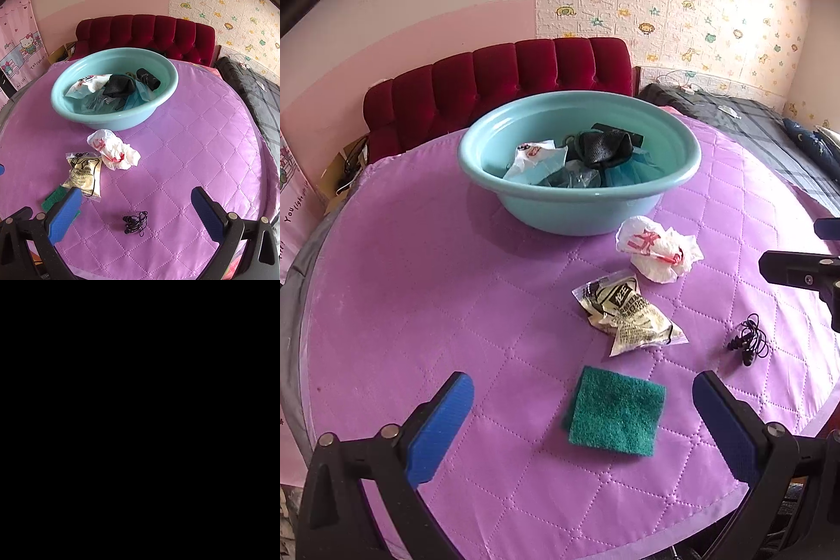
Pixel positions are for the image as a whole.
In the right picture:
(1) What's farther from the viewpoint: the red tufted sofa at (499, 77) or the crumpled white plastic bag at (656, 250)? Use a full sentence.
Solution: For the red tufted sofa at (499, 77) versus the crumpled white plastic bag at (656, 250), the deeper object is the red tufted sofa.
(2) how far away is the teal basin at (581, 211) from the printed snack packet at (629, 313)
Round it. Use a full sentence.
Solution: The direct distance between the printed snack packet at (629, 313) and the teal basin at (581, 211) works out to 10 cm.
(3) How do the teal basin at (581, 211) and the spot at pixel (499, 428) compare, which is closer to the camera? Use a full sentence.
Solution: Checking the teal basin at (581, 211) against the spot at pixel (499, 428), the one with less depth is the spot at pixel (499, 428).
(4) How big is the depth gap between the spot at pixel (625, 150) and the spot at pixel (673, 390)? Round it. Use a full sentence.
Solution: Relative to the spot at pixel (673, 390), the spot at pixel (625, 150) is further back by 7 cm.
(5) From the camera, how far is the spot at pixel (772, 395)? Round it. Use a full sentence.
Solution: The estimated depth of the spot at pixel (772, 395) from the camera is 18 cm.
(6) does the camera sit more than 39 cm from the spot at pixel (705, 453)
(Y/N)
Solution: N
(7) What is the depth value of the printed snack packet at (629, 313)? Round it. Use a full sentence.
Solution: From where the picture was taken, the printed snack packet at (629, 313) is about 22 cm away.
